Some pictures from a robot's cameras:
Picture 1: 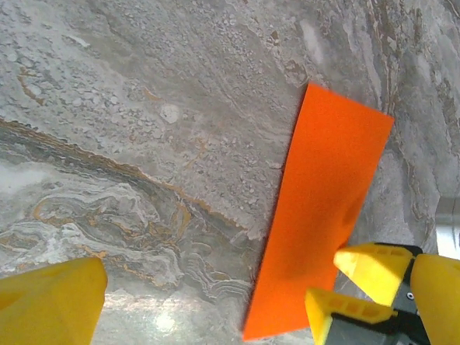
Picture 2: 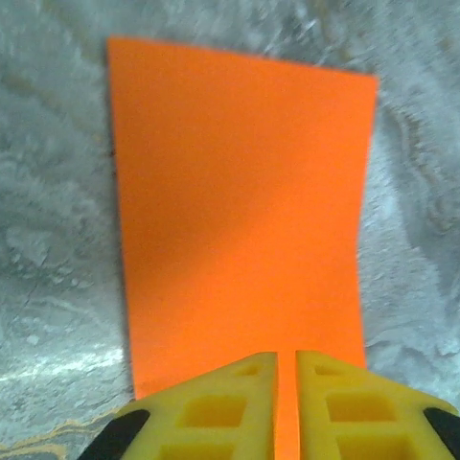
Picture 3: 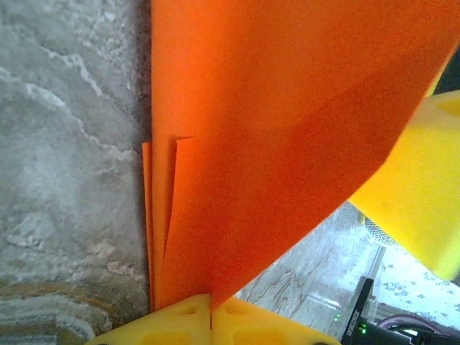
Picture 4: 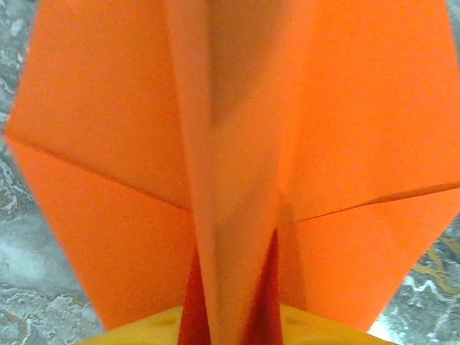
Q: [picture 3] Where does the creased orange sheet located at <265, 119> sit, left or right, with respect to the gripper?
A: right
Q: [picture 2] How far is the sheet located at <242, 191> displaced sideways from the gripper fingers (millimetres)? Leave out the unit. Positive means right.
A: -14
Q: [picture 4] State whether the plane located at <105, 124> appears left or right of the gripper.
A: left
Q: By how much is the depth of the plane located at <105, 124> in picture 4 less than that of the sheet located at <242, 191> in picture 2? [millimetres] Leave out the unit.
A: 38
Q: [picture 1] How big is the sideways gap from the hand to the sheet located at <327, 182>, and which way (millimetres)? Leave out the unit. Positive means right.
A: 58
